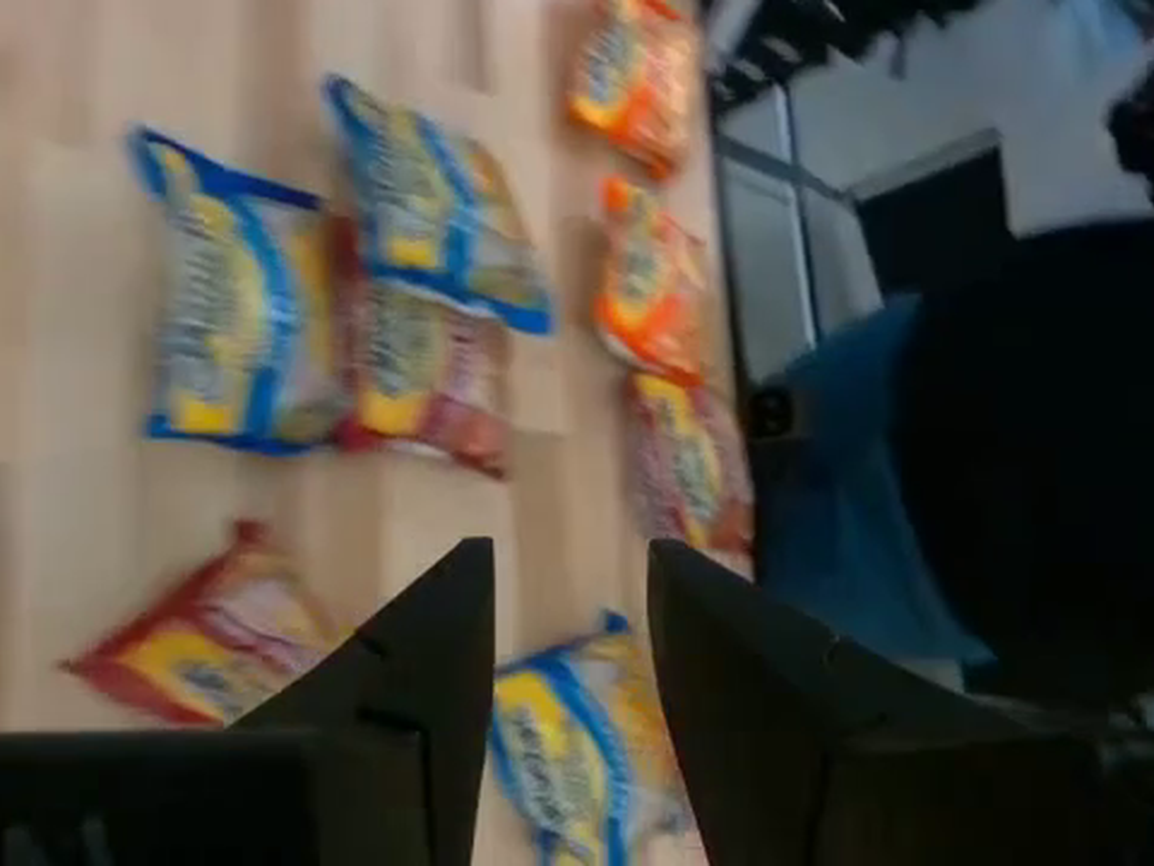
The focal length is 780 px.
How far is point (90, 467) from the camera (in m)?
0.345
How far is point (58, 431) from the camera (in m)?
0.340
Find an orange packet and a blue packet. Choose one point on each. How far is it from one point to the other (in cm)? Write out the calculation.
Orange packet: at (650, 297), depth ≈ 53.8 cm
Blue packet: at (248, 359), depth ≈ 34.3 cm
Difference in the image plane ≈ 22.3 cm
Depth difference = 53.8 - 34.3 = 19.5 cm
Distance = √(difference in the image plane² + depth difference²) = √(22.3² + 19.5²) = 29.6 cm
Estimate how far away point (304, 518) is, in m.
0.401
